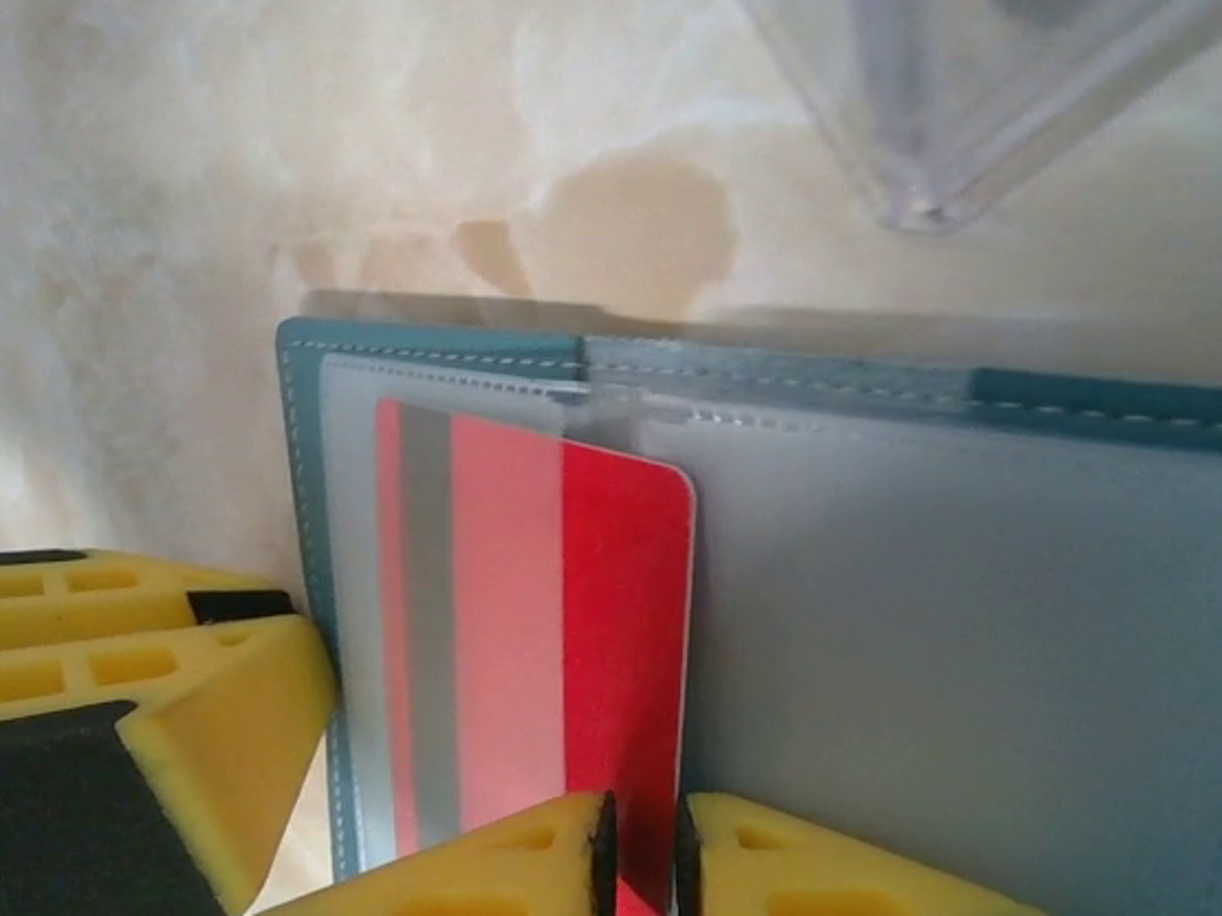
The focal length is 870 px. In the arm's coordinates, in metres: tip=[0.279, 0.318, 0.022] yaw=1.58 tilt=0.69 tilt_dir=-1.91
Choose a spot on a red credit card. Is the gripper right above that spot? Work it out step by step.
Red credit card: pixel (611, 635)
Spot straight below the gripper: (664, 824)
Error right in the picture: about -0.009 m
Error up in the picture: about 0.020 m
Picture right, in the arm's axes = (cos(yaw), sin(yaw)) = (cos(1.58), sin(1.58)) = (-0.009, 1.000)
Picture up, in the arm's axes = (-sin(yaw), cos(yaw)) = (-1.000, -0.009)
Move = error right * picture right + error up * picture up = -0.009 * (-0.009, 1.000) + 0.020 * (-1.000, -0.009) = (-0.020, -0.009) m
New position = tip + move = (0.279, 0.318) + (-0.020, -0.009) = (0.259, 0.309) m
Distance to move = sqrt((-0.020)^2 + (-0.009)^2) = 0.022 m
Lined up (within 0.02 m)? 0.022 >= 0.02, so no
